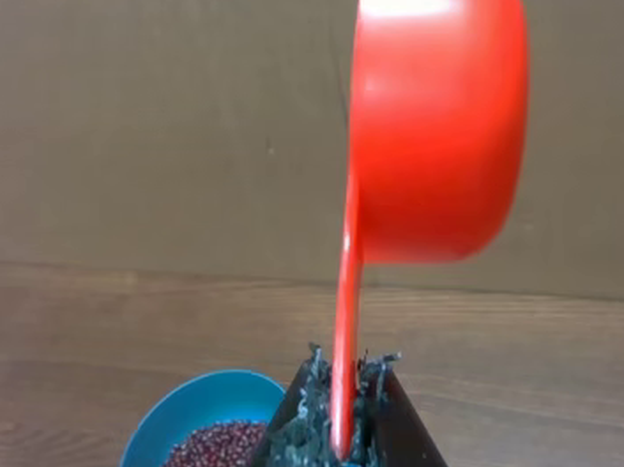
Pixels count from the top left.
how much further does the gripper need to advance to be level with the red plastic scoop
2.1 centimeters
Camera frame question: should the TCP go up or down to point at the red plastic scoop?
up
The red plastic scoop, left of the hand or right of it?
right
